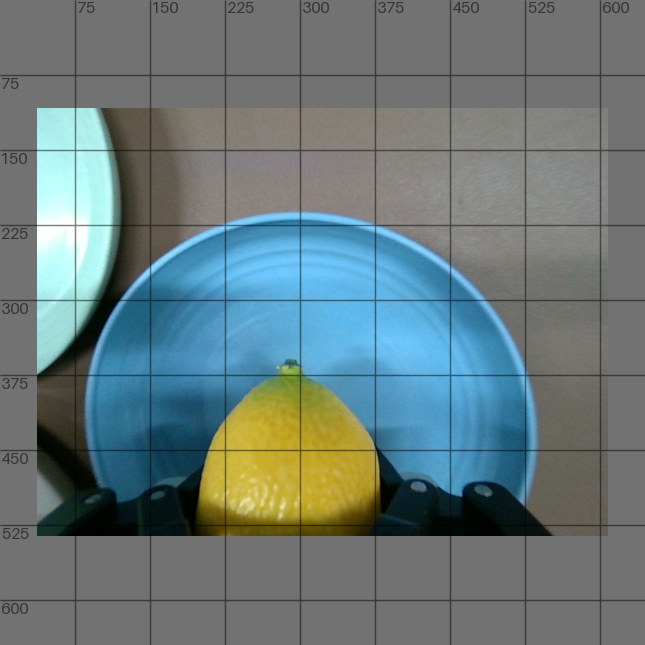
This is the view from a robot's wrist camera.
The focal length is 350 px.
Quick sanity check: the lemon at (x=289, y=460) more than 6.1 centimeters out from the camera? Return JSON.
{"estimate": true}
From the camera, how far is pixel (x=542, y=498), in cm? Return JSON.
{"estimate_cm": 17.2}
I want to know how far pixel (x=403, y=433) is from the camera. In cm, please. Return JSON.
{"estimate_cm": 16.4}
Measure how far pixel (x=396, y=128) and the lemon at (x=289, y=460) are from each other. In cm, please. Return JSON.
{"estimate_cm": 14.0}
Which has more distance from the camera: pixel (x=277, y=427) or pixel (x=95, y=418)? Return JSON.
{"estimate": "pixel (x=95, y=418)"}
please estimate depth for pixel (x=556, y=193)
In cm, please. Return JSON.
{"estimate_cm": 14.7}
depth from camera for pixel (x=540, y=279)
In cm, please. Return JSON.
{"estimate_cm": 15.4}
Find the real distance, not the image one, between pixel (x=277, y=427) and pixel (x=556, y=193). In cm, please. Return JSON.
{"estimate_cm": 15.0}
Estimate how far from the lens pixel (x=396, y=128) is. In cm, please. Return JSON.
{"estimate_cm": 14.9}
